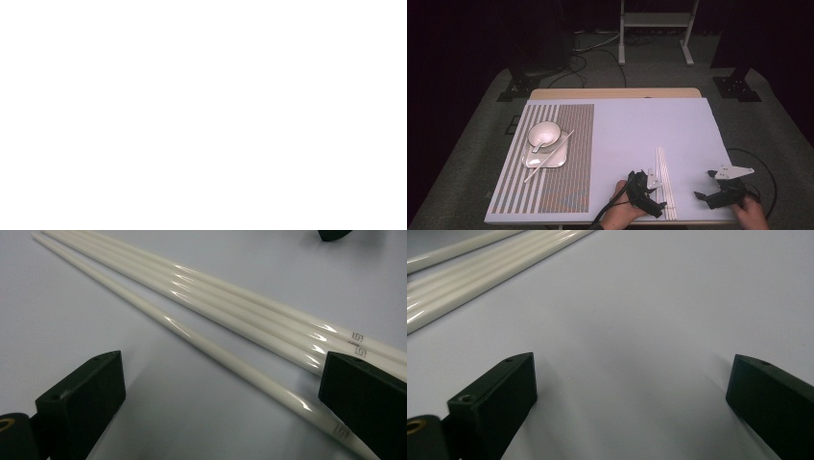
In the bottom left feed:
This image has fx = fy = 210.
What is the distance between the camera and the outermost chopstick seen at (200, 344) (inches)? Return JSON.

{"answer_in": 4.3}

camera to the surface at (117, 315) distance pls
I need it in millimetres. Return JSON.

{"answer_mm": 120}

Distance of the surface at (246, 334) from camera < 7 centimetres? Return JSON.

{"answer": false}

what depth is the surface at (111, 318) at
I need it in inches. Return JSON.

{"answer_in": 4.7}

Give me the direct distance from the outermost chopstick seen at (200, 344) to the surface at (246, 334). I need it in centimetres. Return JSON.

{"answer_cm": 2.5}

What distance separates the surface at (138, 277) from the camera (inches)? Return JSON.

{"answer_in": 5.1}

